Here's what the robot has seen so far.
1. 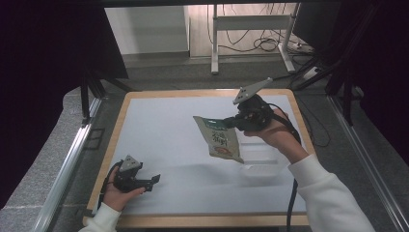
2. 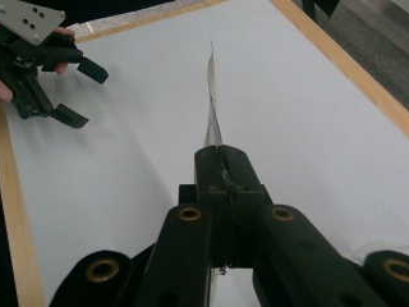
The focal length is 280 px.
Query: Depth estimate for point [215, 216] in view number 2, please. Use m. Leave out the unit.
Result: 0.081
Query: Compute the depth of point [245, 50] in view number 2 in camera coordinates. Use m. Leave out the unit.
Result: 0.468
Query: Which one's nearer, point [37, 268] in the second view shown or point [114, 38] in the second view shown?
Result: point [37, 268] in the second view shown
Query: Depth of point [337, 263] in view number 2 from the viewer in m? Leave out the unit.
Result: 0.055
